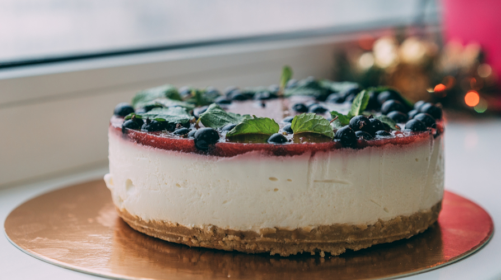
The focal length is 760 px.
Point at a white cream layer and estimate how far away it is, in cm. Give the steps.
Position in the image: (275, 186)
Edges: (107, 186), (440, 183)
Apparent span = √((440 - 107)² + (186 - 183)²) = 333 px
True span ≈ 19.9 cm
Distance from the camera = focal length · true span / apparent span = 760 · 19.9 / 333 = 45.4 cm
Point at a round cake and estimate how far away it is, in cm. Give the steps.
Position in the image: (278, 167)
Edges: (110, 164), (443, 167)
Apparent span = √((443 - 110)² + (167 - 164)²) = 333 px
True span ≈ 20.1 cm
Distance from the camera = focal length · true span / apparent span = 760 · 20.1 / 333 = 45.9 cm
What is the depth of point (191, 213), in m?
0.457
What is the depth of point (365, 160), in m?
0.446
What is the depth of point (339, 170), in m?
0.443
